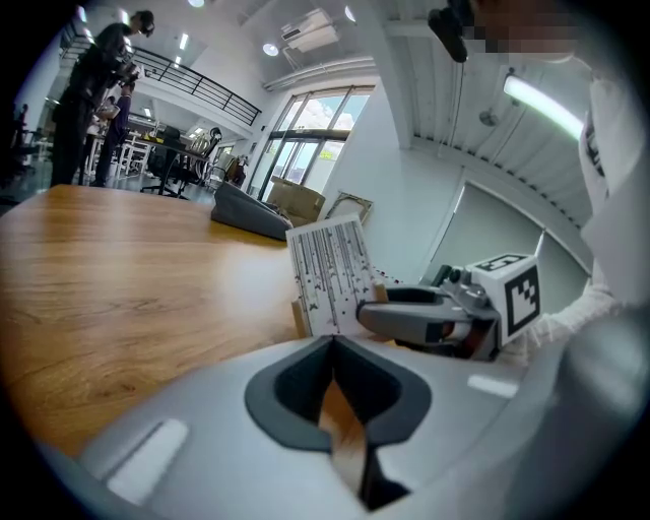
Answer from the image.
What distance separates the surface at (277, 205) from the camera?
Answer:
about 2.49 m
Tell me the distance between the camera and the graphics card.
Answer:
not found
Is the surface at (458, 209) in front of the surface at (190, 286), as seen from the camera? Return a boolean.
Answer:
false
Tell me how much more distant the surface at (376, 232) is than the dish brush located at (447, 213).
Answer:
not in frame
